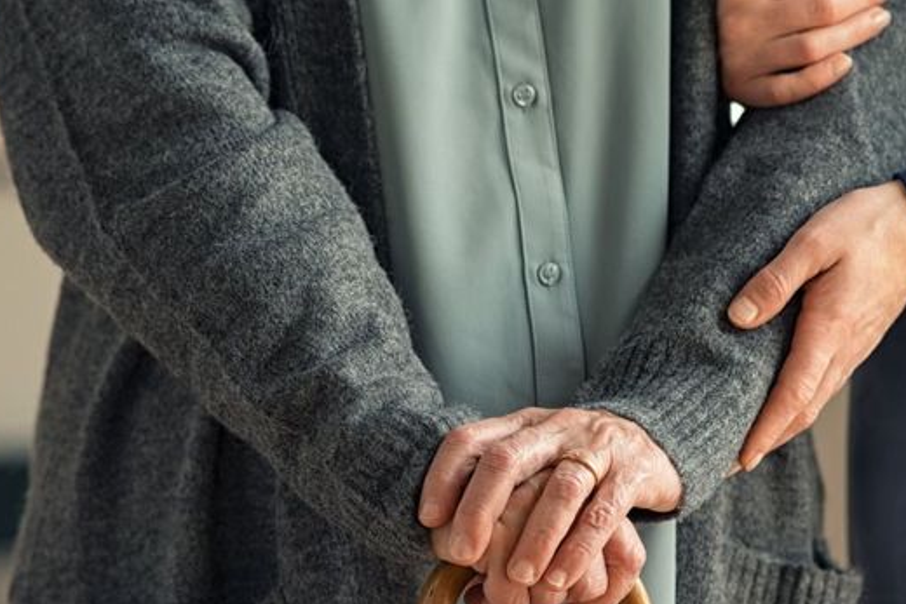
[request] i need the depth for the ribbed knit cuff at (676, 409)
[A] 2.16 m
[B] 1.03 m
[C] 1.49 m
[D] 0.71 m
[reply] C
